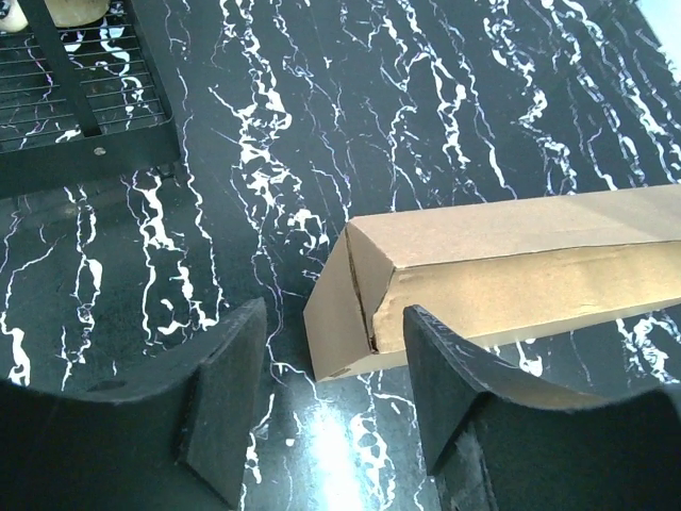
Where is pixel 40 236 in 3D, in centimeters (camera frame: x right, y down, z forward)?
(-25.0, -1.9, 34.1)

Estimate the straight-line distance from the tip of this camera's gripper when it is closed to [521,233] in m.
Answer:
0.09

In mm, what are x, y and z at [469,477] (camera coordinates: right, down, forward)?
(23, 39, 74)

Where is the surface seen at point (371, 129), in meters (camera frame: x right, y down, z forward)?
(0.032, -0.139, 0.443)

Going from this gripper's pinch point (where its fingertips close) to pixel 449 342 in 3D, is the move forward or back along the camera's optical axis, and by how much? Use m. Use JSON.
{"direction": "back", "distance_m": 0.046}

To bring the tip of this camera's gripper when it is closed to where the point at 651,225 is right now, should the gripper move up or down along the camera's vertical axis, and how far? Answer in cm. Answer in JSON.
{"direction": "up", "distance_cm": 3.5}

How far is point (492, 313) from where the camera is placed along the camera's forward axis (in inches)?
7.44

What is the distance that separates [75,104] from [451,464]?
0.32 m

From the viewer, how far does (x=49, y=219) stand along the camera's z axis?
34.7 centimetres

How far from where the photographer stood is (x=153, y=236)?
0.36 meters

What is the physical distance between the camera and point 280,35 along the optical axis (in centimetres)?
46.4

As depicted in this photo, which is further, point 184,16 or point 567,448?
point 184,16

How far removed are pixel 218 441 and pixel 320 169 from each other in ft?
1.15

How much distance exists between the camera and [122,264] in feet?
1.13

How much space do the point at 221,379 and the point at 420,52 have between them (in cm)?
50.6

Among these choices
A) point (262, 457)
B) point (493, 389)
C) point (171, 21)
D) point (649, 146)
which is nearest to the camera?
point (493, 389)

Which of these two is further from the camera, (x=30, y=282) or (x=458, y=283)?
(x=30, y=282)

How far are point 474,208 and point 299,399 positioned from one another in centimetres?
21.6

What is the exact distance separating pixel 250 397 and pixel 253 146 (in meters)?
0.33

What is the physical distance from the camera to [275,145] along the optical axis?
0.41 metres

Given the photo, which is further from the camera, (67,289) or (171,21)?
(171,21)

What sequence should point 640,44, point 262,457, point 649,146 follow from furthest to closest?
1. point 640,44
2. point 649,146
3. point 262,457

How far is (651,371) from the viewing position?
406 millimetres

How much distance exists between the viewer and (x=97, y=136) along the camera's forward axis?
30.3 centimetres

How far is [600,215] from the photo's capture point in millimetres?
198

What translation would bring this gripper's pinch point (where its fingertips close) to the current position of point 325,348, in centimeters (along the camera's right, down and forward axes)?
(-1.0, 4.1, 13.4)

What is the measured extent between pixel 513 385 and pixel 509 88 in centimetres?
51.6
